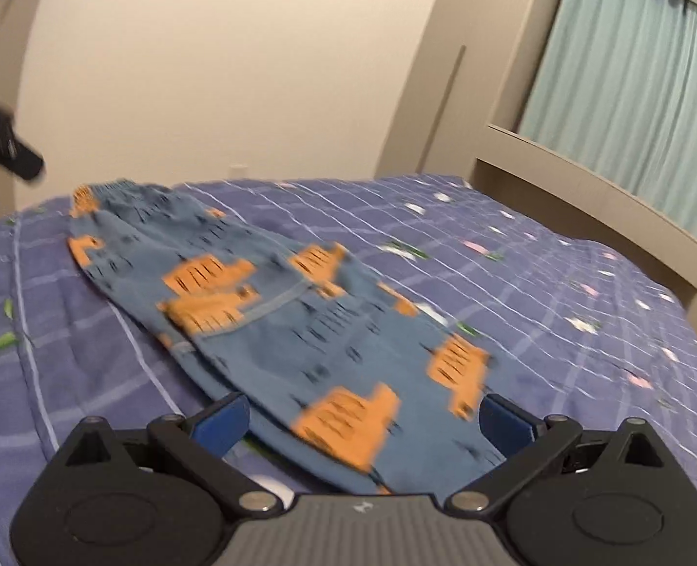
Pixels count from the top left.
Prompt: Locate the pants with one point. Not visible? Then just say N/A.
Response: (x=282, y=312)

Prompt: depth from camera for the point at (x=366, y=348)
(Unit: millimetres)
Response: 250

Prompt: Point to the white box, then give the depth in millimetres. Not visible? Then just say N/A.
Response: N/A

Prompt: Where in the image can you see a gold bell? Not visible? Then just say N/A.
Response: N/A

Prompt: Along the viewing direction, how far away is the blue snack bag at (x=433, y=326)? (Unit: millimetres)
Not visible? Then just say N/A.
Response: N/A

